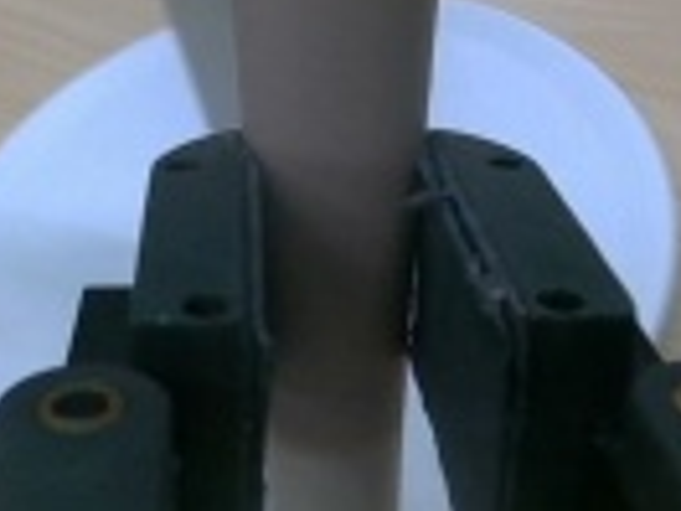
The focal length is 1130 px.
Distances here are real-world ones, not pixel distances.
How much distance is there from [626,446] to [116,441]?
0.106 ft

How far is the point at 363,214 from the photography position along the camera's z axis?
94 millimetres

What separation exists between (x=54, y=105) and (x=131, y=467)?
320mm

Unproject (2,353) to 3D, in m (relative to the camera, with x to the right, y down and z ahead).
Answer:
(-0.092, 0.026, 0.299)

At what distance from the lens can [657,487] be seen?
6.9 cm

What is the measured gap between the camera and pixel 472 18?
13.96 inches

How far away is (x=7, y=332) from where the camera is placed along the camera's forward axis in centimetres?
30.4

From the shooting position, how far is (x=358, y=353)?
0.104 meters

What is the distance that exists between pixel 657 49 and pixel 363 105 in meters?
0.282

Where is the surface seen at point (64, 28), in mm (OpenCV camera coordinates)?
(-106, -87, 415)

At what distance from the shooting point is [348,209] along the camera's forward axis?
0.094 metres

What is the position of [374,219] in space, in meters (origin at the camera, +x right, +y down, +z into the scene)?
(0.003, -0.003, 0.095)

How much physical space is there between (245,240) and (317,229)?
0.013 m

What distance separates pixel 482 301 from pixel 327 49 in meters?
0.022

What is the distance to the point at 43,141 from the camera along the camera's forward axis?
13.90 inches

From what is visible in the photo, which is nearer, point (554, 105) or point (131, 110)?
point (554, 105)

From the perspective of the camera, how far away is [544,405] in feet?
0.250

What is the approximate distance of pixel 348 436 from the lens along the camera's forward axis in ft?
0.374

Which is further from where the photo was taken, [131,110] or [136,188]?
[131,110]

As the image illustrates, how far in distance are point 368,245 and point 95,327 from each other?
0.025 metres
